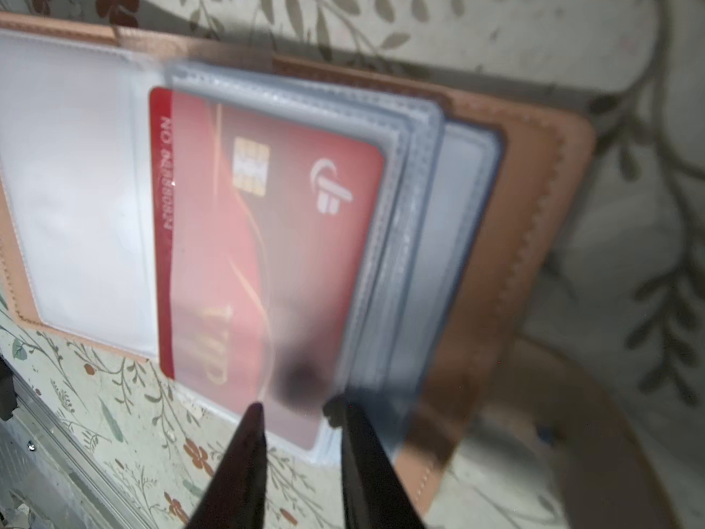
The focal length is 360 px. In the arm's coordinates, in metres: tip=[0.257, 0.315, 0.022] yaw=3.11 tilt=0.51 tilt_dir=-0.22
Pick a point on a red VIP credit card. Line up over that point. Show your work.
Red VIP credit card: at (264, 185)
Spot straight below the gripper: (310, 426)
Error right in the picture ≈ -0.010 m
Error up in the picture ≈ 0.060 m
Picture right, in the arm's axes = (cos(yaw), sin(yaw)) = (cos(3.11), sin(3.11)) = (-1.000, 0.032)
Picture up, in the arm's axes = (-sin(yaw), cos(yaw)) = (-0.032, -1.000)
Move = error right * picture right + error up * picture up = -0.010 * (-1.000, 0.032) + 0.060 * (-0.032, -1.000) = (0.008, -0.060) m
New position = tip + move = (0.257, 0.315) + (0.008, -0.060) = (0.265, 0.255) m
Length of the move = sqrt(0.008^2 + (-0.060)^2) = 0.061 m
Lined up before the move (within 0.02 m)? 0.061 >= 0.02, so no
